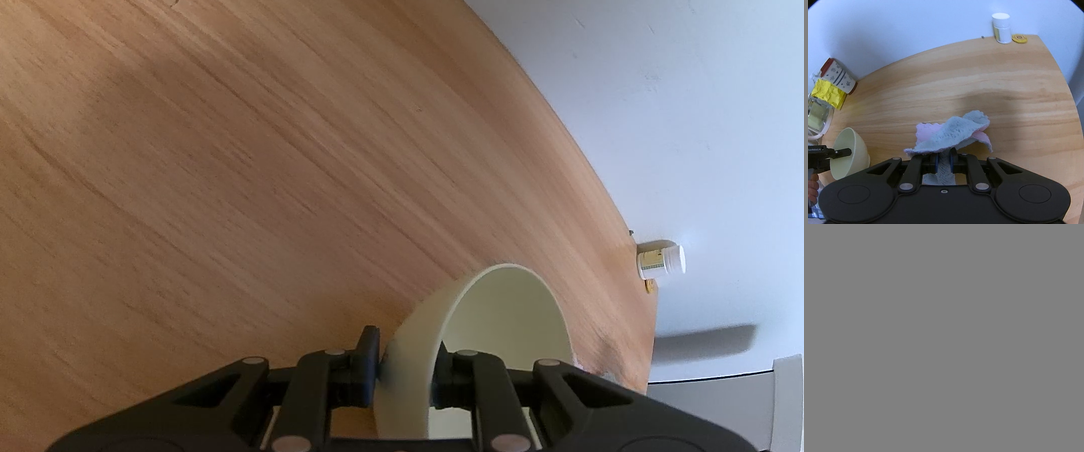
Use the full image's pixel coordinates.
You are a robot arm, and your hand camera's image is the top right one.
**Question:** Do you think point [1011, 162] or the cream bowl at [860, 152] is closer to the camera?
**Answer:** point [1011, 162]

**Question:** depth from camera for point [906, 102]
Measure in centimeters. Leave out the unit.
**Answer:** 27

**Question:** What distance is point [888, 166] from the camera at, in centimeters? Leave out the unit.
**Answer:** 8

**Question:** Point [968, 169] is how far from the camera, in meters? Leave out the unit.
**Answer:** 0.08

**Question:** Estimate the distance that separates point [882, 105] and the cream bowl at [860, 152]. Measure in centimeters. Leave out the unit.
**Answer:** 16

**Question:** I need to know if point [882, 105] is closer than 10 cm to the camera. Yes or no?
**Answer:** no

